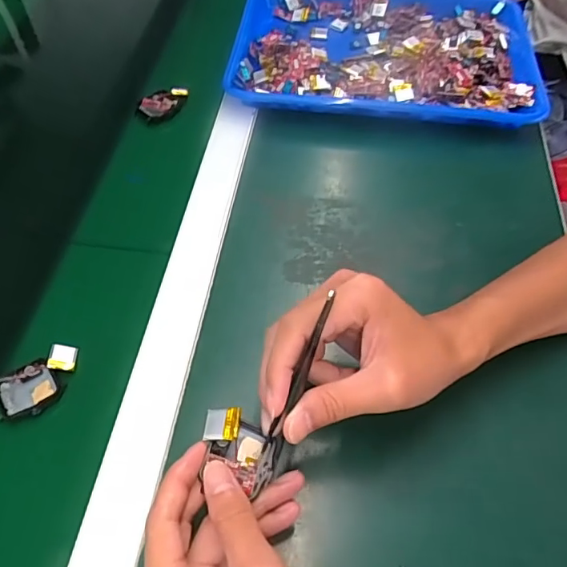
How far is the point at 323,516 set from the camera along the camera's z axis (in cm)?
32.5

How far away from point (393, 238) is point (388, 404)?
8.07 inches

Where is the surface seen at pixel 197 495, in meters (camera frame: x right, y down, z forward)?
(-0.049, 0.120, 0.287)

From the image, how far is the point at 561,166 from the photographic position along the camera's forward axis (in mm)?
1028

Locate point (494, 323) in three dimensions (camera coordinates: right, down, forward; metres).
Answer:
(0.133, 0.025, 0.331)

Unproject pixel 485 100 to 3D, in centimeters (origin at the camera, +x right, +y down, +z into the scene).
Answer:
(20.7, -18.8, 53.7)

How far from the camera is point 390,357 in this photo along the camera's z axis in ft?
0.942

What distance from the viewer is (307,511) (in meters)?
0.326

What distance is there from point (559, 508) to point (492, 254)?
0.202 m

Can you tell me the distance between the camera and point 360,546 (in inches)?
12.40

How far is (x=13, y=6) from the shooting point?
1.765 metres

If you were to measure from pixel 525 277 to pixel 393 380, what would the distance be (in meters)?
0.149

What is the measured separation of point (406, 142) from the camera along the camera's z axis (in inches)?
21.47

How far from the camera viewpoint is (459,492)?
337 mm

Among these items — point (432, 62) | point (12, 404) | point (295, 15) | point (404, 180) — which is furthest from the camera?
point (295, 15)

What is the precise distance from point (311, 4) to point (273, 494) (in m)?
0.600

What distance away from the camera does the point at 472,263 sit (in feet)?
1.442

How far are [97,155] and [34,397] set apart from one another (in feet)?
6.029

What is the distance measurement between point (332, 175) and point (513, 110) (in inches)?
7.87

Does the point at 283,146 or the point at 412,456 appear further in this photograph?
the point at 283,146

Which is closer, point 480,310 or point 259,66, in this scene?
point 480,310

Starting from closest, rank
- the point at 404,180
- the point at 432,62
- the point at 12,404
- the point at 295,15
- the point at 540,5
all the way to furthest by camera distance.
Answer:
the point at 12,404 < the point at 404,180 < the point at 432,62 < the point at 295,15 < the point at 540,5
